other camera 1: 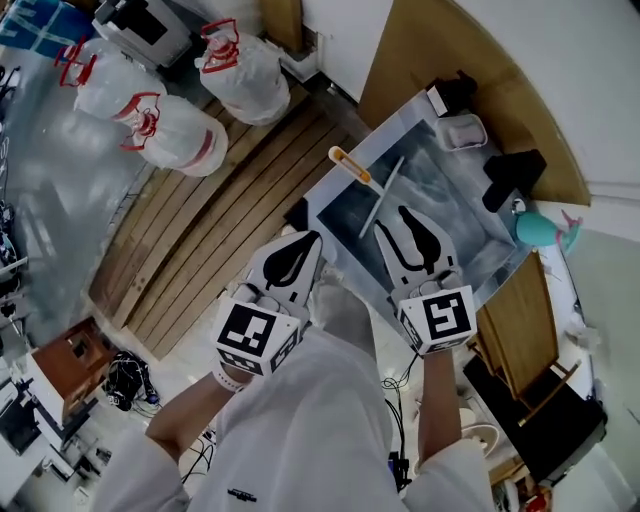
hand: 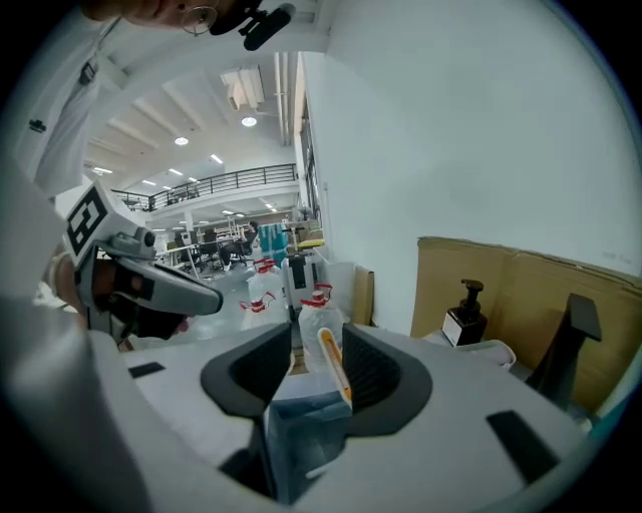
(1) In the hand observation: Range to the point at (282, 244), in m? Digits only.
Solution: 2.26
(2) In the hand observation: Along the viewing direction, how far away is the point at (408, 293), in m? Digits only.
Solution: 0.55
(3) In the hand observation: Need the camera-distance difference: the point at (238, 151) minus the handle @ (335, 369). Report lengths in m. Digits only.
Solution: 4.56
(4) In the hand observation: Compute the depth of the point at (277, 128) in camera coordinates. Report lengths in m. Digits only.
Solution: 4.73
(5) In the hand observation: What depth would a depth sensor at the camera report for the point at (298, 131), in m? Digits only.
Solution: 4.52
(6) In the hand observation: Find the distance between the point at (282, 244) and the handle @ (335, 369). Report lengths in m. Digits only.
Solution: 2.17
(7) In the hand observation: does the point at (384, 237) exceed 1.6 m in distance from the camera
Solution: No
